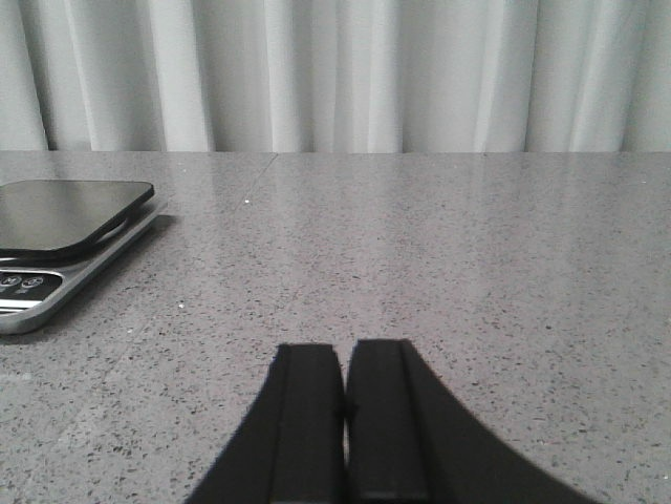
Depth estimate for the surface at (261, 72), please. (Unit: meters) 0.698 meters.
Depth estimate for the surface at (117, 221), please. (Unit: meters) 0.384 meters.
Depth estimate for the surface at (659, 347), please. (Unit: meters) 0.294 meters.
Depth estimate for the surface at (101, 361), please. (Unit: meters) 0.286 meters.
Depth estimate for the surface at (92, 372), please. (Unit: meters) 0.278 meters.
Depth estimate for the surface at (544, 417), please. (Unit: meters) 0.246 meters.
